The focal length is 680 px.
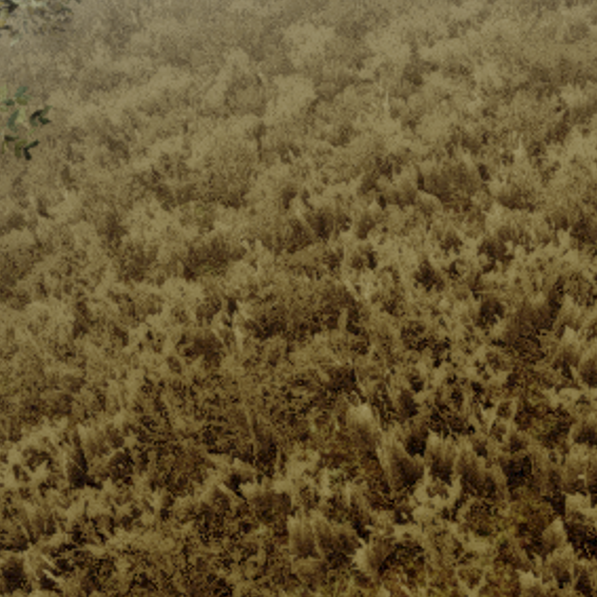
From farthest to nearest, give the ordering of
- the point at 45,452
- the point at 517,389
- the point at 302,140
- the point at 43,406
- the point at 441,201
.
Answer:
1. the point at 302,140
2. the point at 441,201
3. the point at 43,406
4. the point at 45,452
5. the point at 517,389

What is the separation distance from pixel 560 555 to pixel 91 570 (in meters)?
2.54

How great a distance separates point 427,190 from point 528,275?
1712mm

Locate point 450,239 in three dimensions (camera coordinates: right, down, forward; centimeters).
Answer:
(112, -50, 544)

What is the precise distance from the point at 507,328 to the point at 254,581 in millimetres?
2207

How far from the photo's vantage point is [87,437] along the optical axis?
4.55 m

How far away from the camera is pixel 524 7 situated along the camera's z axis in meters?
7.05

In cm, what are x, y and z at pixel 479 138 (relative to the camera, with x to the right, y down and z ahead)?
(154, -144, 608)

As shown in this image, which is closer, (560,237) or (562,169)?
(560,237)

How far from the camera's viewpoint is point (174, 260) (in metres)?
5.75

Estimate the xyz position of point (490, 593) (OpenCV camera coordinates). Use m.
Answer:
(0.88, 1.38, 3.78)

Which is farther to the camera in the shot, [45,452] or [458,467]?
[45,452]

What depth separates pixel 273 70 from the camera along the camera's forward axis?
26.6ft

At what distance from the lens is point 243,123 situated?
6958 mm

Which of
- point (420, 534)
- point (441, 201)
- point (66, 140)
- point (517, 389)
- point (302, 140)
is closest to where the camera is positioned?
point (420, 534)

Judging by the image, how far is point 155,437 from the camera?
4568mm

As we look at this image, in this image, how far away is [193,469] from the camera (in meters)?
4.58

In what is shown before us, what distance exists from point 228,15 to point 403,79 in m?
3.01

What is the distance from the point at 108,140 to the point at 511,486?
586 centimetres

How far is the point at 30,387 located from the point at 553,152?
4.42 meters

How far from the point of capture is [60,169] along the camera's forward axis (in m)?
7.22

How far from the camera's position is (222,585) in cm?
399

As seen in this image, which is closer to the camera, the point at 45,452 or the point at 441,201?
the point at 45,452
